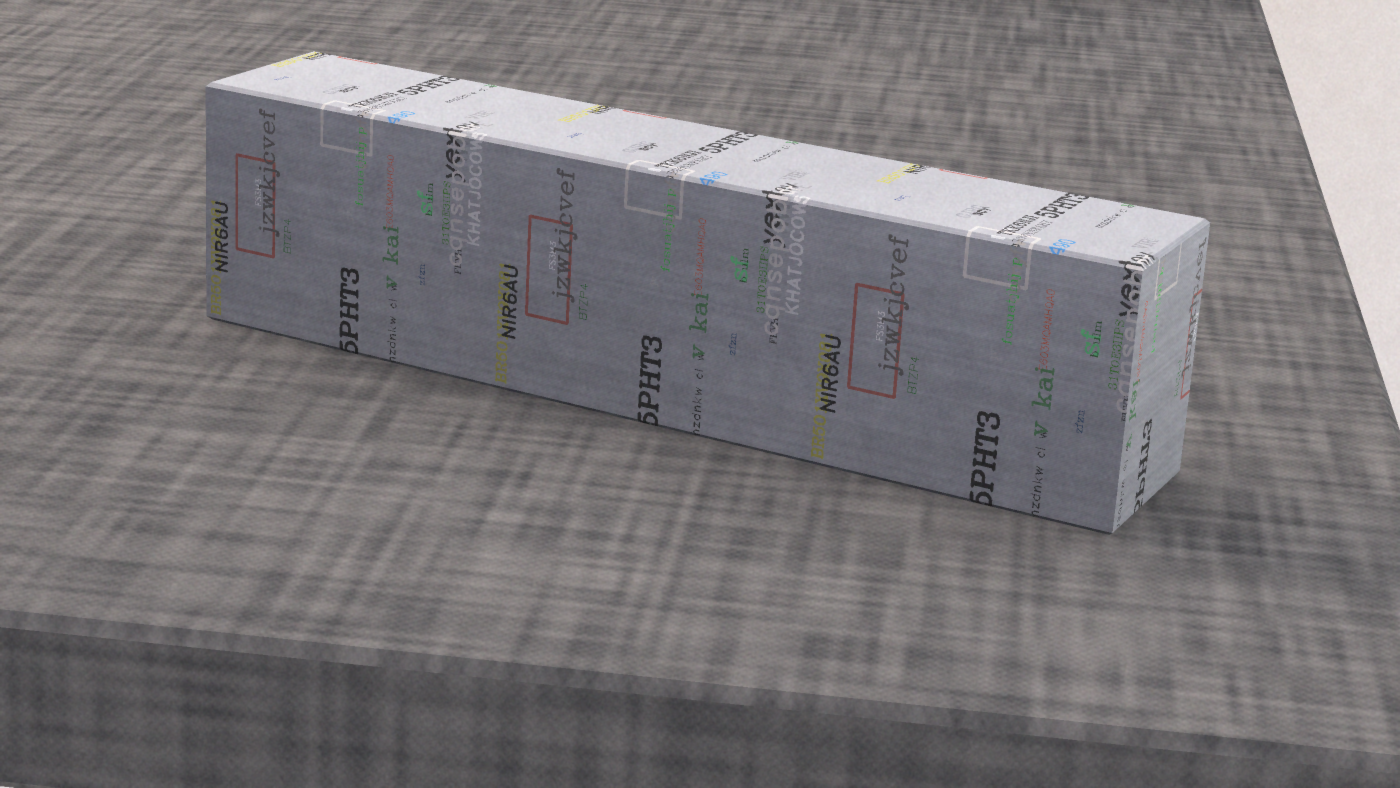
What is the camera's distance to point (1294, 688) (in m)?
0.424

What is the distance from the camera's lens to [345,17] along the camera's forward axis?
0.815 m

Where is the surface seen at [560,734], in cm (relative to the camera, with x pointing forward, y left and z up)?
(41.8, 2.1, -5.0)

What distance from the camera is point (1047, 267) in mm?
468

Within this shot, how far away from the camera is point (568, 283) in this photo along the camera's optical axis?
51.3 centimetres

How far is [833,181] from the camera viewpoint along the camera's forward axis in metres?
0.498

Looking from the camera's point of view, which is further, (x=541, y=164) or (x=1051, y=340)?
(x=541, y=164)

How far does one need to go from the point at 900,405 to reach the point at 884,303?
18 millimetres

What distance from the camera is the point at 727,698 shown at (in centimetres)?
41.3

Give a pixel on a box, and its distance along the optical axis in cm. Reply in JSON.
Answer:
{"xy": [712, 281], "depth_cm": 49.9}

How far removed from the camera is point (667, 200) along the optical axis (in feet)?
1.636

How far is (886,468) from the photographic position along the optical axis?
1.617ft

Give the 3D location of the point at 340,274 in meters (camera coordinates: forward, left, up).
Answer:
(0.537, 0.068, 0.023)

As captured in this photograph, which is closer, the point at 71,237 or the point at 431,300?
the point at 431,300

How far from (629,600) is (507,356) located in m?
0.096

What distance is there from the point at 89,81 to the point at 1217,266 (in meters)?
0.295

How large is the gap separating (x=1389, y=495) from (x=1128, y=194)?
7.59 inches

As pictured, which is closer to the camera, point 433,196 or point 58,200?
point 433,196
